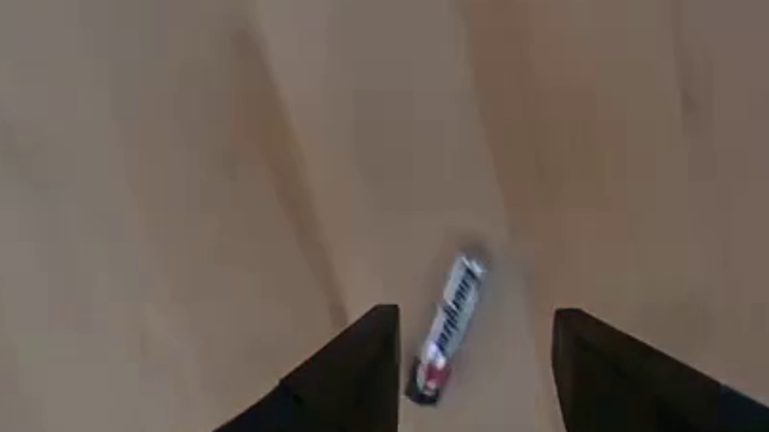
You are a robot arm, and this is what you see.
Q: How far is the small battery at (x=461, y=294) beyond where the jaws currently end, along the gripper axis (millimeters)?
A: 59 mm.
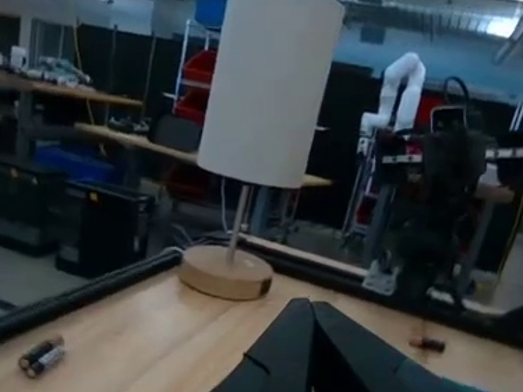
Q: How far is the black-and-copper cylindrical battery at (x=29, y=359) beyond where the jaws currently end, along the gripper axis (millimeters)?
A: 240 mm.
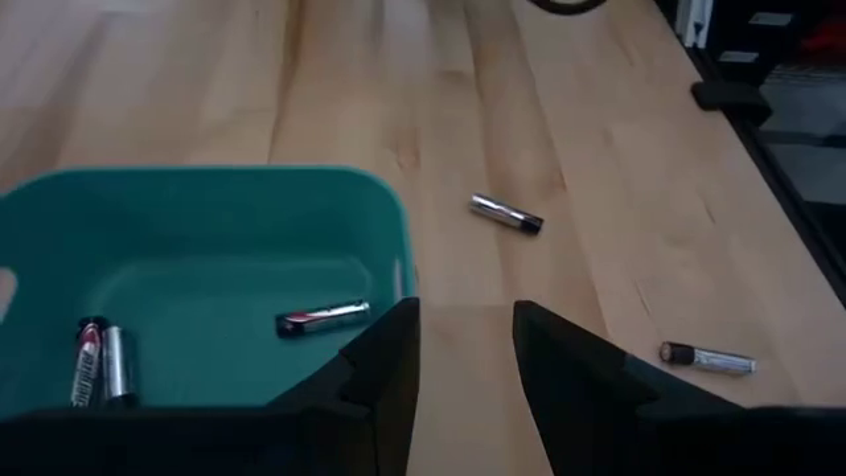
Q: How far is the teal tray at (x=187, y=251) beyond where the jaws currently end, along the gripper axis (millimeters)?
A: 97 mm.
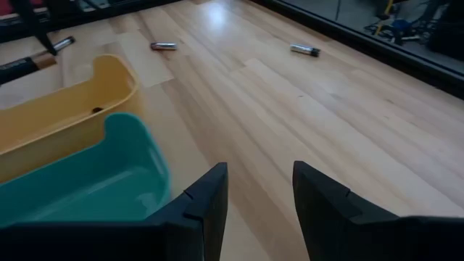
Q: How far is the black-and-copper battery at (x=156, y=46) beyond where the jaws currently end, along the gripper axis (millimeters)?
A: 306 mm.
